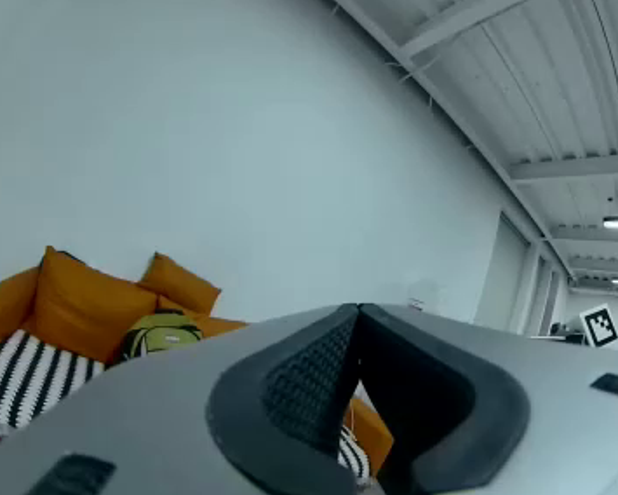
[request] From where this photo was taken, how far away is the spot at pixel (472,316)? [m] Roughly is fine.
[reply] Its depth is about 2.3 m.
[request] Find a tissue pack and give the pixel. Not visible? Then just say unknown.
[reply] unknown
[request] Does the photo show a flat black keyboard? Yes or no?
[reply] no
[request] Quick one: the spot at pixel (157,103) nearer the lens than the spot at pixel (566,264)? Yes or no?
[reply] yes
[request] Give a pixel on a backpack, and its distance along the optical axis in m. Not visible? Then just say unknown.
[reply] (161,337), 0.9 m
